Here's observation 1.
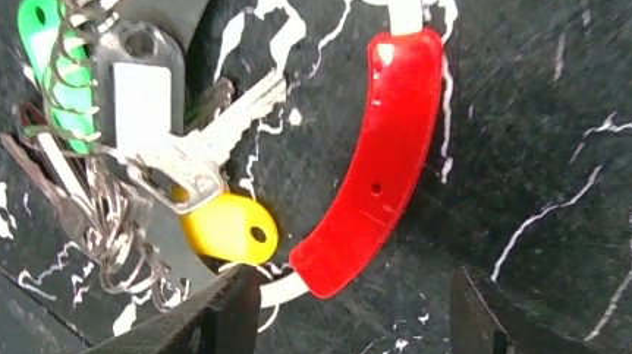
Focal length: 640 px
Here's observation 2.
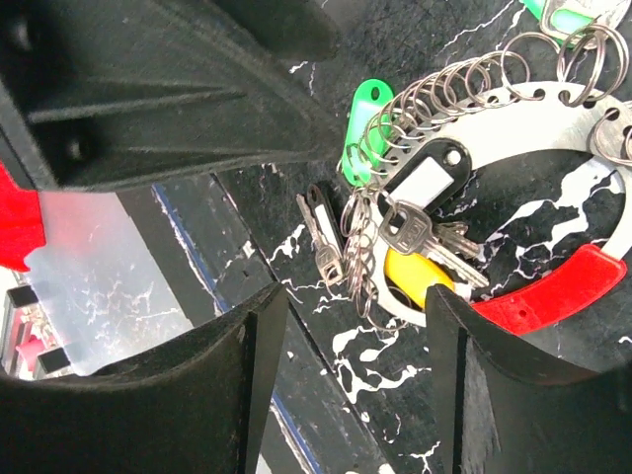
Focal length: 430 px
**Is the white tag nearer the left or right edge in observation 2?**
right

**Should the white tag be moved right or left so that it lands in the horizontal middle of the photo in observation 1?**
right

